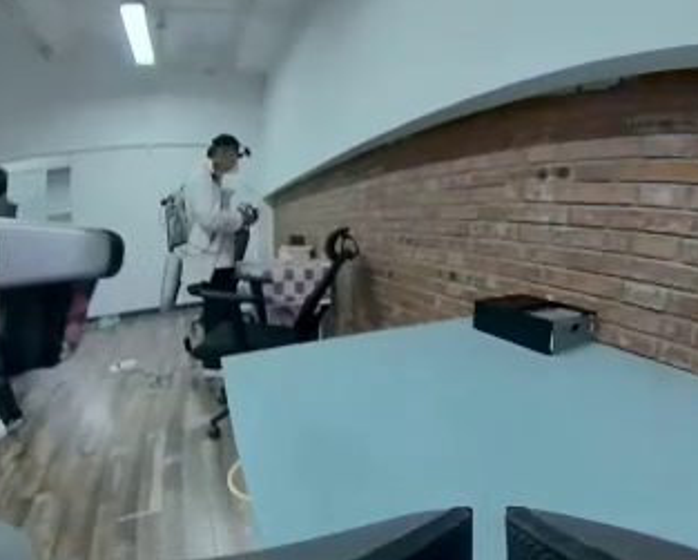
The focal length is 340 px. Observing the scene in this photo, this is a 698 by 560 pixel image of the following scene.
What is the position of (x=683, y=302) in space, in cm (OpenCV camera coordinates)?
(67.7, 1.5, 47.2)

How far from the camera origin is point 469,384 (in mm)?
522

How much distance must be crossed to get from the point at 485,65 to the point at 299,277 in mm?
1776

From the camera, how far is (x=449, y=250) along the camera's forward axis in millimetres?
1265

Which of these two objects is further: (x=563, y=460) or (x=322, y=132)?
(x=322, y=132)

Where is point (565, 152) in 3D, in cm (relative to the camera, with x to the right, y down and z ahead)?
(54.3, -37.1, 77.1)

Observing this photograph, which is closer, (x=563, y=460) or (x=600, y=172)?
(x=563, y=460)

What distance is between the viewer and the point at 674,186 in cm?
49.6

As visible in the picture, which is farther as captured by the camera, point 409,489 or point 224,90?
point 224,90

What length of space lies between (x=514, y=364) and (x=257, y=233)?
15.161ft

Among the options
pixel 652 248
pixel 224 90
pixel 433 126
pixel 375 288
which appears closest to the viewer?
pixel 652 248

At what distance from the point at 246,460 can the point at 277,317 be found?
89.04 inches

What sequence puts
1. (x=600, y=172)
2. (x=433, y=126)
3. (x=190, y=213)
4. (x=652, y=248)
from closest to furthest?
(x=652, y=248), (x=600, y=172), (x=433, y=126), (x=190, y=213)

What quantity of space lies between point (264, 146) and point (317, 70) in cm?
213.1

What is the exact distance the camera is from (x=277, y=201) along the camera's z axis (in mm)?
4478

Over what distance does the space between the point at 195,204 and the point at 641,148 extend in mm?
2298

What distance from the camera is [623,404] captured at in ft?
1.26

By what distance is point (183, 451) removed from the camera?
1607mm

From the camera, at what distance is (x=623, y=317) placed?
1.997ft

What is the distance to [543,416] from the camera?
1.306 feet

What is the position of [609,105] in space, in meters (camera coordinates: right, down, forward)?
(0.585, -0.470, 0.638)

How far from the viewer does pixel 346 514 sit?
11.07 inches

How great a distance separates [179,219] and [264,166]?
2.26 metres
